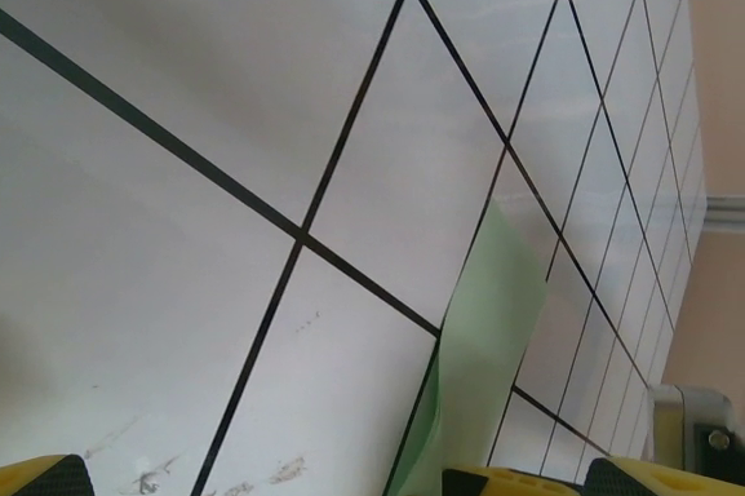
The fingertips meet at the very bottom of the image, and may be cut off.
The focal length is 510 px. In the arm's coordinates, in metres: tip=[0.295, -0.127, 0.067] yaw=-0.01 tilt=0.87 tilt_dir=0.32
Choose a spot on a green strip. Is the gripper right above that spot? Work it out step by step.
Green strip: pixel (487, 317)
Spot straight below the gripper: (166, 394)
Gap right in the picture ≈ 0.179 m
Gap up in the picture ≈ -0.013 m (measured in the arm's xy plane; from this camera angle, the point appears above the landing spot)
Picture right, in the arm's axes = (cos(yaw), sin(yaw)) = (cos(-0.01), sin(-0.01)) = (1.000, -0.010)
Picture up, in the arm's axes = (-sin(yaw), cos(yaw)) = (0.010, 1.000)
Move = gap right × picture right + gap up × picture up = 0.179 × (1.000, -0.010) + (-0.013) × (0.010, 1.000) = (0.179, -0.015) m
Goal = tip + move = (0.295, -0.127) + (0.179, -0.015) = (0.474, -0.142) m
Distance to move = √(0.179² + (-0.015)²) = 0.180 m
Lined up (within 0.02 m)? 0.180 ≥ 0.02, so no
